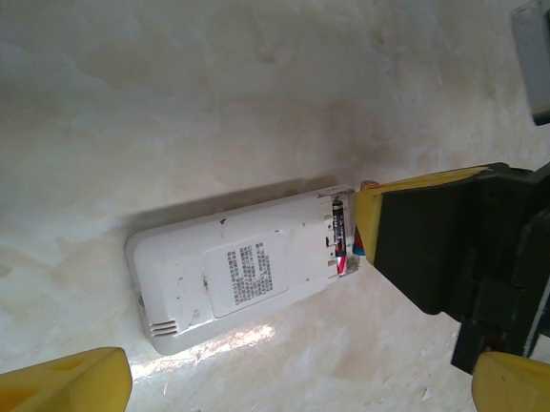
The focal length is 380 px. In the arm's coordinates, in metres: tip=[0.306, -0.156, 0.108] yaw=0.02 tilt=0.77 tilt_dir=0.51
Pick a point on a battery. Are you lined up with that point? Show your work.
Battery: pixel (337, 205)
Spot straight below the gripper: (178, 298)
Error right in the picture ≈ 0.091 m
Error up in the picture ≈ 0.035 m
Picture right, in the arm's axes = (cos(yaw), sin(yaw)) = (cos(0.02), sin(0.02)) = (1.000, 0.020)
Picture up, in the arm's axes = (-sin(yaw), cos(yaw)) = (-0.020, 1.000)
Move = error right · picture right + error up · picture up = 0.091 · (1.000, 0.020) + 0.035 · (-0.020, 1.000) = (0.090, 0.037) m
New position = tip + move = (0.306, -0.156) + (0.090, 0.037) = (0.396, -0.119) m
Distance to move = √(0.090² + 0.037²) = 0.097 m
Lined up (within 0.02 m)? 0.097 ≥ 0.02, so no
